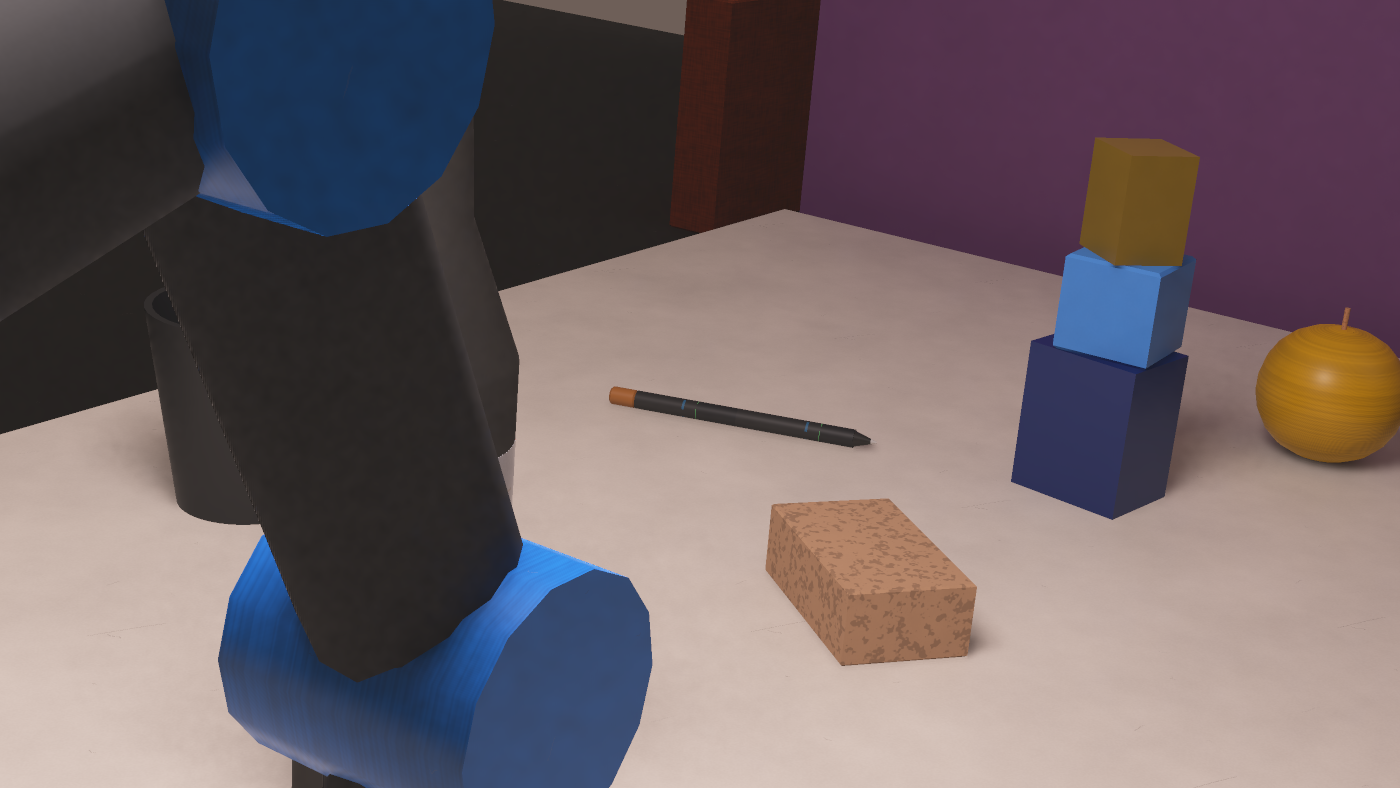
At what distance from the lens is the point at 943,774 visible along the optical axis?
0.619 m

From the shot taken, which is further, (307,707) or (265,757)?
(265,757)

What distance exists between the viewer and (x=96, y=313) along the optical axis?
10.261 ft

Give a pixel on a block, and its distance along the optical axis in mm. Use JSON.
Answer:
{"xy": [1139, 201], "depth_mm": 800}

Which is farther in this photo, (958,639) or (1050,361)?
(1050,361)

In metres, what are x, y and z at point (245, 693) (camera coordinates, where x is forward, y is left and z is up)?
(0.397, 0.092, -0.061)

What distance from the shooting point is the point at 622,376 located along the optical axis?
95.6 cm

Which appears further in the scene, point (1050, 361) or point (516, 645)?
point (1050, 361)

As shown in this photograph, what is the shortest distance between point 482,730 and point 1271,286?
0.894 m

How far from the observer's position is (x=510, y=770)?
378 millimetres

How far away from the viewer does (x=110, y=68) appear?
0.264 metres

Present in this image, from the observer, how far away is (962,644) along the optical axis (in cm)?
69.5

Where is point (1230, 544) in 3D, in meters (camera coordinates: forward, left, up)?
(0.817, -0.221, -0.063)

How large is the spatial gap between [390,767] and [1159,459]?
538 millimetres

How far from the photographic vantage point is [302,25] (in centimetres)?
28.3

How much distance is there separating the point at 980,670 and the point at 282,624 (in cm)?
35.5

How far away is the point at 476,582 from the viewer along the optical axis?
0.370 m

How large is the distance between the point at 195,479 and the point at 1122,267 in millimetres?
381
